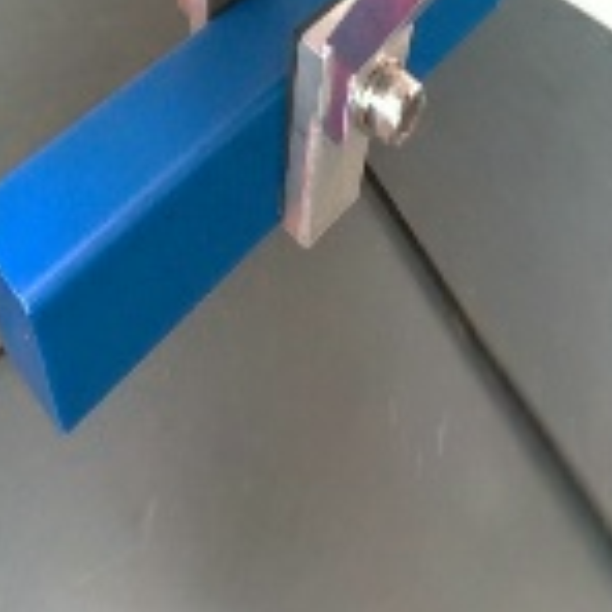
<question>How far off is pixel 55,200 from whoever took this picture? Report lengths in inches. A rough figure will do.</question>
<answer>Looking through the camera, pixel 55,200 is about 4 inches away.</answer>
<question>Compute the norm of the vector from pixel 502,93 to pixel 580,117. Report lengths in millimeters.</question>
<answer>Between pixel 502,93 and pixel 580,117, the distance is 39 millimeters.</answer>
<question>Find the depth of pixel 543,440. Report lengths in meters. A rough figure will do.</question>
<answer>The depth of pixel 543,440 is 0.33 meters.</answer>
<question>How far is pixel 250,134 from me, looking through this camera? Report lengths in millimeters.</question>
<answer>The z-distance from the camera to pixel 250,134 is 121 millimeters.</answer>
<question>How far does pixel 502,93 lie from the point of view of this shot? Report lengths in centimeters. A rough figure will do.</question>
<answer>From where the picture was taken, pixel 502,93 is about 34 centimeters away.</answer>
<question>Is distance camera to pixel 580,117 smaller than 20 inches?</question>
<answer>Yes.</answer>
